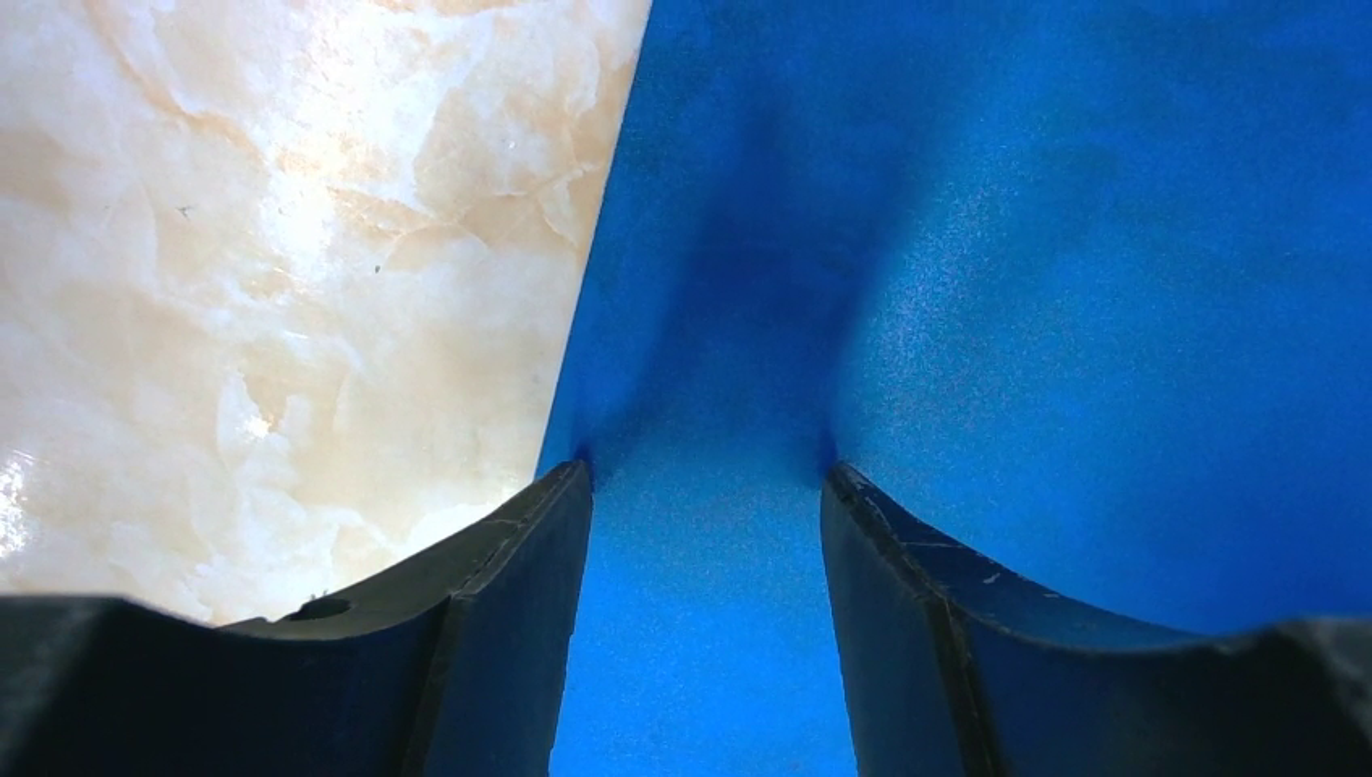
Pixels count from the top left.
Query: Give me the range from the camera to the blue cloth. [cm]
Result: 12.9
